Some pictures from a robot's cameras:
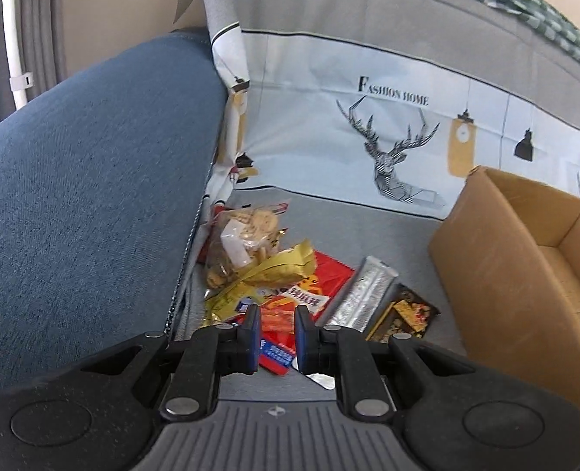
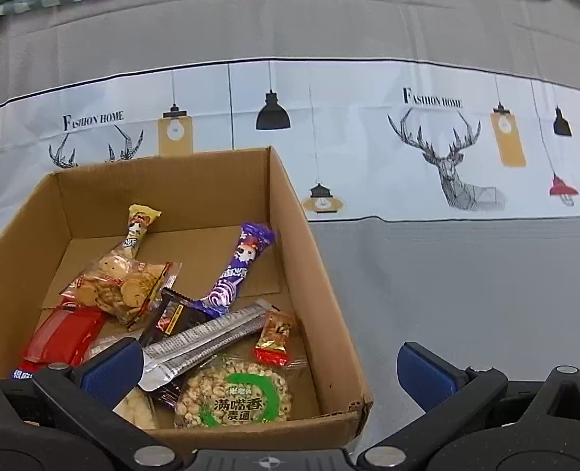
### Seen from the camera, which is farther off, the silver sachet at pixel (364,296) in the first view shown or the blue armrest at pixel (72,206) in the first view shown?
Comparing how far the silver sachet at pixel (364,296) in the first view shown and the blue armrest at pixel (72,206) in the first view shown are from the camera, the farther is the silver sachet.

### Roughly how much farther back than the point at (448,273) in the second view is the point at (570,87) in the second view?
Relative to the camera, the point at (570,87) in the second view is deeper than the point at (448,273) in the second view by 0.221 meters.

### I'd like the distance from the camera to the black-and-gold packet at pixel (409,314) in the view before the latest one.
Relative to the camera, the black-and-gold packet at pixel (409,314) in the view before the latest one sits at a depth of 0.293 meters.

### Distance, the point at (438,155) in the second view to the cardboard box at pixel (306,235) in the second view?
The 3D distance between the point at (438,155) in the second view and the cardboard box at pixel (306,235) in the second view comes to 0.447 meters.

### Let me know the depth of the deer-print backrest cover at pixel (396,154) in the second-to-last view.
From the lens, the deer-print backrest cover at pixel (396,154) in the second-to-last view is about 0.520 meters away.

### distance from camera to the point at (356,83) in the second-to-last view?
The camera sees the point at (356,83) in the second-to-last view at a depth of 0.486 meters.

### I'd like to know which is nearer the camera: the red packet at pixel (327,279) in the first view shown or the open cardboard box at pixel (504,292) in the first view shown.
Of the red packet at pixel (327,279) in the first view shown and the open cardboard box at pixel (504,292) in the first view shown, nearest the camera position is the open cardboard box.

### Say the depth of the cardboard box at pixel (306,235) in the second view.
The range from the camera to the cardboard box at pixel (306,235) in the second view is 0.284 meters.

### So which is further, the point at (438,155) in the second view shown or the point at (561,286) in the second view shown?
As for the point at (438,155) in the second view shown and the point at (561,286) in the second view shown, the farther away is the point at (438,155) in the second view shown.

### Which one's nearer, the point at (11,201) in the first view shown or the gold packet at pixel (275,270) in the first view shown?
Comparing the point at (11,201) in the first view shown with the gold packet at pixel (275,270) in the first view shown, the nearer to the camera is the point at (11,201) in the first view shown.

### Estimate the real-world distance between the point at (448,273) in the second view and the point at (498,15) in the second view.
From the point at (448,273) in the second view to the point at (498,15) in the second view it is 0.594 meters.

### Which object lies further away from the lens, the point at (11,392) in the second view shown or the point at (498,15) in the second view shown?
From the camera's viewpoint, the farther of the point at (11,392) in the second view shown and the point at (498,15) in the second view shown is the point at (498,15) in the second view shown.

